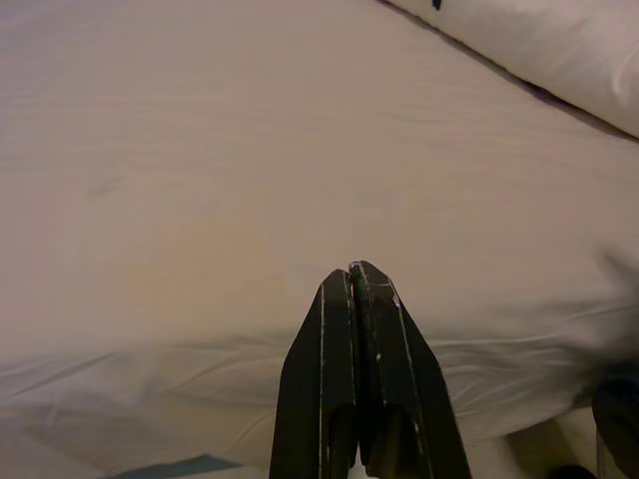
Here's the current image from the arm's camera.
Operator: Which object lies further away from the lens, pixel <202, 164> or pixel <544, 325>?
Robot: pixel <202, 164>
Operator: What depth would a depth sensor at the camera report for pixel <189, 289> in inches? Digits only.
Robot: 12.0
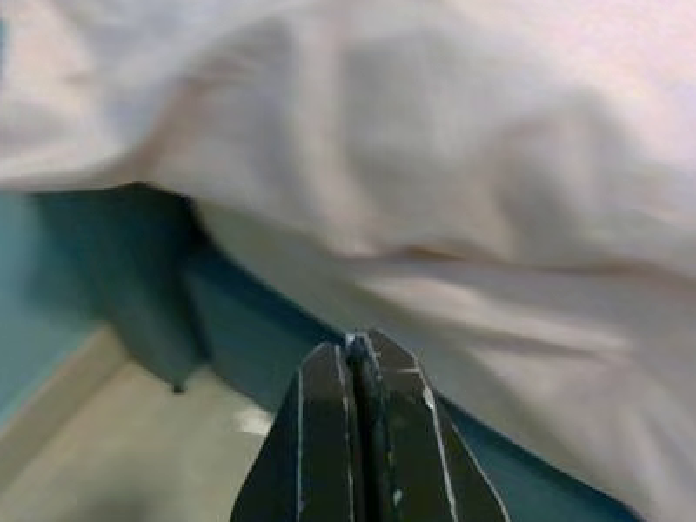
Operator: Which object lies further away from the lens, pixel <26, 505> or pixel <334, 0>?
Robot: pixel <26, 505>
Operator: What depth would a depth sensor at the camera report for pixel <535, 361> in inches? Digits only.
Robot: 12.2
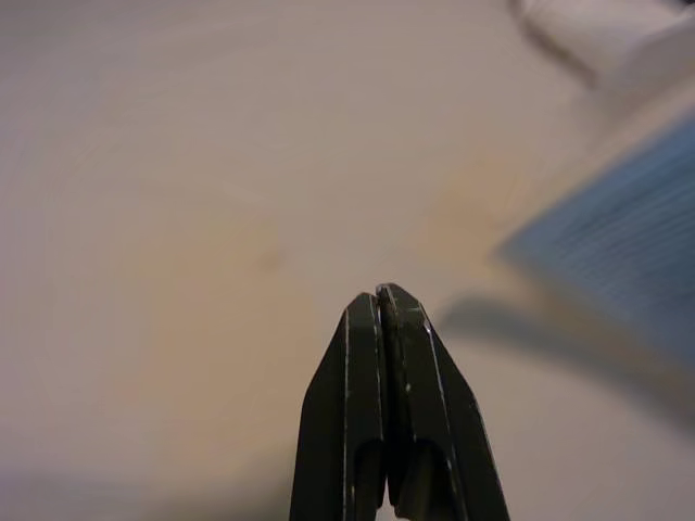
Operator: Which object lies further away from the lens, pixel <413, 457> or pixel <535, 32>?
Robot: pixel <535, 32>
Operator: What depth would a depth sensor at the camera report for pixel <413, 433> in inches? Digits only.
Robot: 2.6
